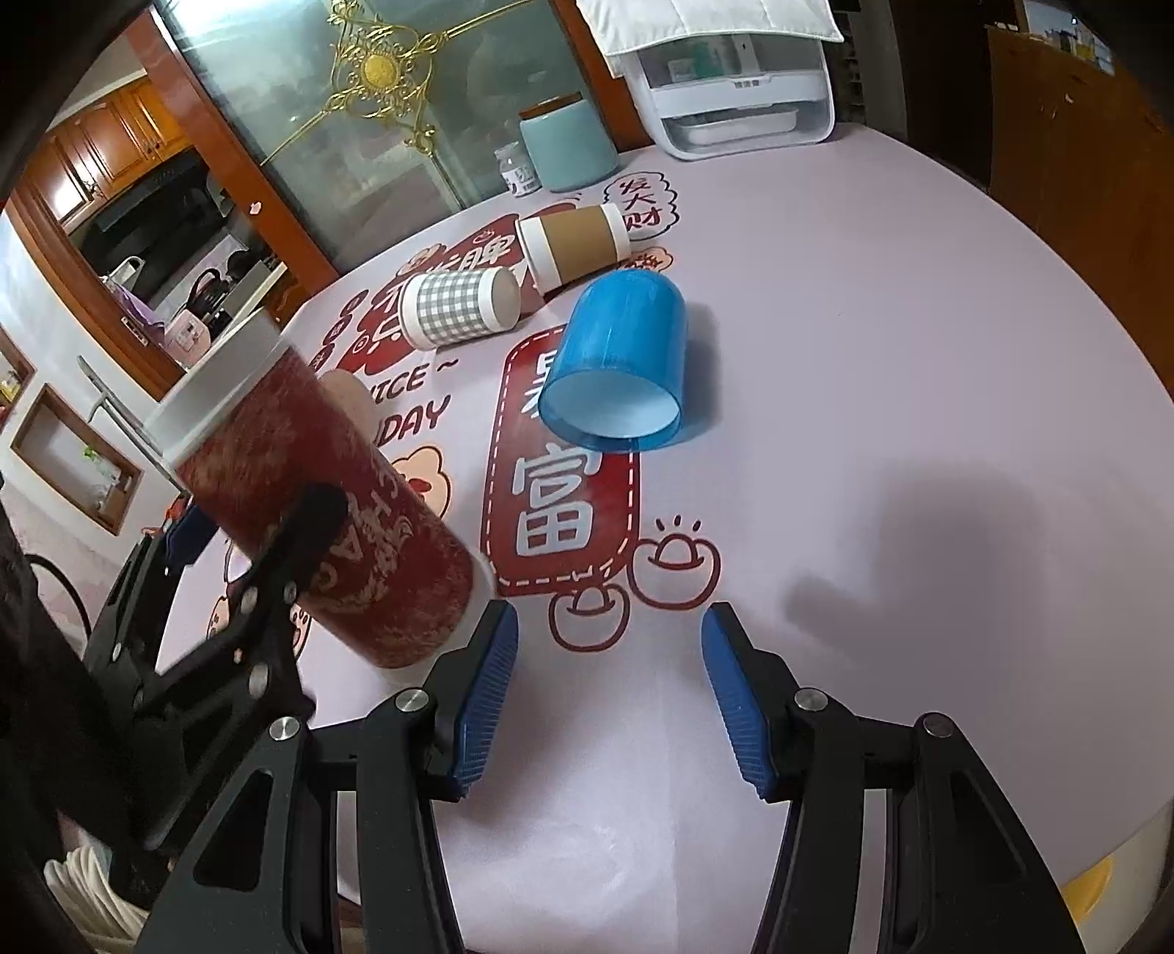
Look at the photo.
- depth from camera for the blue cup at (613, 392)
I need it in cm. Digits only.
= 21.4
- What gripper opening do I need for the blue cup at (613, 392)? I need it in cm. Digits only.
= 6.3
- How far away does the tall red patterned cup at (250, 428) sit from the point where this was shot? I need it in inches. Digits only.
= 4.1
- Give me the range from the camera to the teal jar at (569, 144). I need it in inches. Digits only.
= 17.6
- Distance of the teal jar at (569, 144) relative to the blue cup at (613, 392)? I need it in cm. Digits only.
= 47.6
